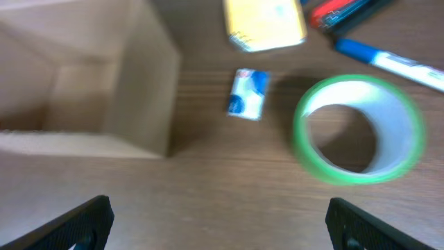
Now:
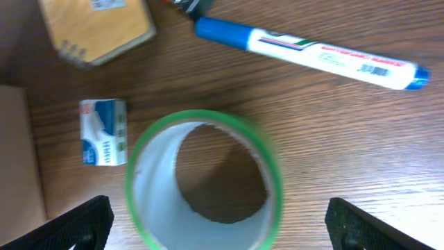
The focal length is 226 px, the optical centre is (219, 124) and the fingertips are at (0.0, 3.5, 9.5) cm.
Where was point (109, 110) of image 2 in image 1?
[264, 78]
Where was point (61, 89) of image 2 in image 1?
[213, 62]
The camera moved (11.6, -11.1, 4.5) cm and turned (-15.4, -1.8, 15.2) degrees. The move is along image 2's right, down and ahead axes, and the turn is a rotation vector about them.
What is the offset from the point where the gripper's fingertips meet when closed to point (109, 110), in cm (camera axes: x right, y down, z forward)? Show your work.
Match in image 1: (264, 78)
Lens distortion: small
Without the rotation = (264, 78) rotated by (15.4, 1.8, -15.2) degrees = (253, -3)
Parallax in x = 253 - 109 = 144 px
Pixels from centre = 253 - 219 = 34 px
Depth = (focal length · move right - pixels from centre · move ahead) / parallax = (226 · 11.6 - 34 · 4.5) / 144 = (2621.6 - 153) / 144 = 2468.6 / 144 = 17.1 cm
Right of the camera = (x - centre x) · depth / focal length = (109 - 219) · 17.1 / 226 = -8.3 cm
Down from the camera = (y - centre y) · depth / focal length = (110 - 124) · 17.1 / 226 = -1.1 cm
Offset = (right, down, depth) - fingertips = (-8.3, -1.1, 17.1) - (0.0, 3.5, 9.5) = (-8.3, -4.6, 7.6) cm
Between the fingers? no
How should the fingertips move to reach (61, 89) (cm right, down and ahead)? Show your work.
Match in image 1: (213, 62)
Lens distortion: small
Without the rotation = (213, 62) rotated by (15.4, 1.8, -15.2) degrees = (193, -6)
Parallax in x = 193 - 61 = 132 px
Pixels from centre = 193 - 219 = -26 px
Depth = (focal length · move right - pixels from centre · move ahead) / parallax = (226 · 11.6 - (-26) · 4.5) / 132 = (2621.6 - (-117)) / 132 = 2738.6 / 132 = 20.7 cm
Right of the camera ≈ -14.7 cm
Down from the camera ≈ -3.3 cm
Offset = (right, down, depth) - fingertips = (-14.7, -3.3, 20.7) - (0.0, 3.5, 9.5) = (-14.7, -6.8, 11.2) cm
Between the fingers? no
